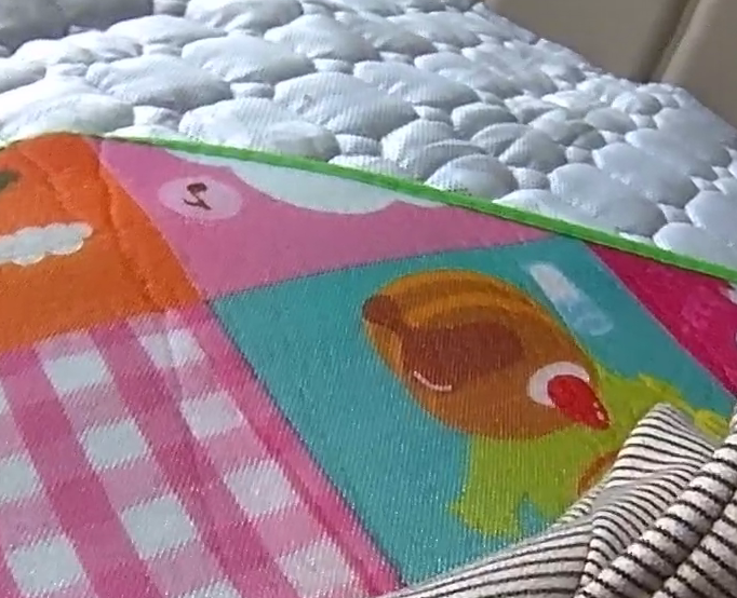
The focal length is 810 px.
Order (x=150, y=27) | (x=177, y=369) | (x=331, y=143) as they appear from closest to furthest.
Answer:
1. (x=177, y=369)
2. (x=331, y=143)
3. (x=150, y=27)

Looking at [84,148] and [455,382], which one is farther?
[84,148]

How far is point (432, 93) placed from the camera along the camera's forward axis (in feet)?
1.551

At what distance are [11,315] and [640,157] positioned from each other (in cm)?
41.5

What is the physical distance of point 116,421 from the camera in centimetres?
20.6

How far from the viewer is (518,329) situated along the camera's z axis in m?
0.293

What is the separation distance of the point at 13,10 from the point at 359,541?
394mm

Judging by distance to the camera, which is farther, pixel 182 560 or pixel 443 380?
pixel 443 380

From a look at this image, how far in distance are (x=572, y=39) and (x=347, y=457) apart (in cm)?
60.0

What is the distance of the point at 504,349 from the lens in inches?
11.05

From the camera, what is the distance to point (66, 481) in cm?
18.6

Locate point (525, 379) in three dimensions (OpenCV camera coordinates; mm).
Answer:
(53, 26, 271)

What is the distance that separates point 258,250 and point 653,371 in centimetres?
15.7

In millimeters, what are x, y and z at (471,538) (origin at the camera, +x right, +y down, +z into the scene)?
(28, 64, 209)

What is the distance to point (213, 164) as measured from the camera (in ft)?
1.055

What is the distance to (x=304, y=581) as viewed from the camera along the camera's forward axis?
184 mm

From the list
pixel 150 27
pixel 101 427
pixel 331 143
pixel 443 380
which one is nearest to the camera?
pixel 101 427

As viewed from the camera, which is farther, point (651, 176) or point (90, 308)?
point (651, 176)

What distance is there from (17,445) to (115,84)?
243mm

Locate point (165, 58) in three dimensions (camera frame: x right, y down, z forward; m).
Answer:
(-0.109, -0.135, 0.424)

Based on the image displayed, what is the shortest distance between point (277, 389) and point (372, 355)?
0.119 ft

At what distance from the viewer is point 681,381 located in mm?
305

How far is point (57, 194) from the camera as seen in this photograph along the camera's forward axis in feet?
0.902
